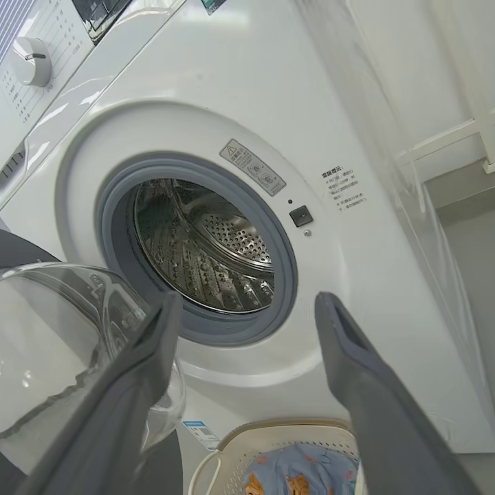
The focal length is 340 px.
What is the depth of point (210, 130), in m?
0.369
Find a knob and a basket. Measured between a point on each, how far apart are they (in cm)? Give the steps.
Knob: pixel (28, 53), depth ≈ 38.1 cm
Basket: pixel (260, 437), depth ≈ 60.5 cm
Offset across the image ≈ 62.4 cm
Depth offset = 60.5 − 38.1 = 22.4 cm
Straight-line distance = √(offset across the image² + depth offset²) = √(62.4² + 22.4²) = 66.3 cm
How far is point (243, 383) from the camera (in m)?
0.576
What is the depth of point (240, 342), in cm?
54.4
